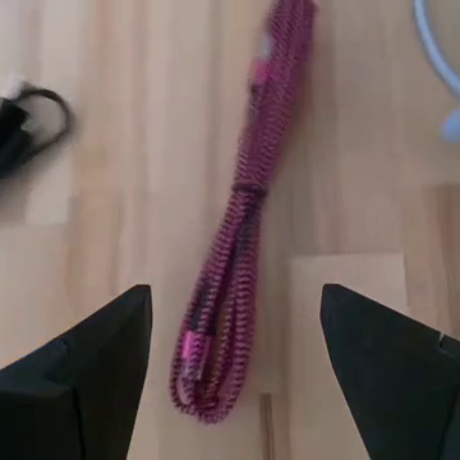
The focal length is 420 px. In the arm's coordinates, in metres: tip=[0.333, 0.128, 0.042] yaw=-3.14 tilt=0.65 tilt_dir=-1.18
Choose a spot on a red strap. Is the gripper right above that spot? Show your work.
Red strap: pixel (212, 355)
Where the gripper would land: (266, 315)
Offset right in the image ≈ -0.018 m
Offset up in the image ≈ -0.014 m
Image right, in the arm's axes = (cos(yaw), sin(yaw)) = (cos(-3.14), sin(-3.14)) = (-1.000, -0.002)
Image up, in the arm's axes = (-sin(yaw), cos(yaw)) = (0.002, -1.000)
Move = offset right * image right + offset up * image up = -0.018 * (-1.000, -0.002) + (-0.014) * (0.002, -1.000) = (0.018, 0.014) m
Target = tip + move = (0.333, 0.128) + (0.018, 0.014) = (0.351, 0.142) m
Distance to move = sqrt(0.018^2 + 0.014^2) = 0.023 m
Lined up (within 0.02 m)? 0.023 >= 0.02, so no
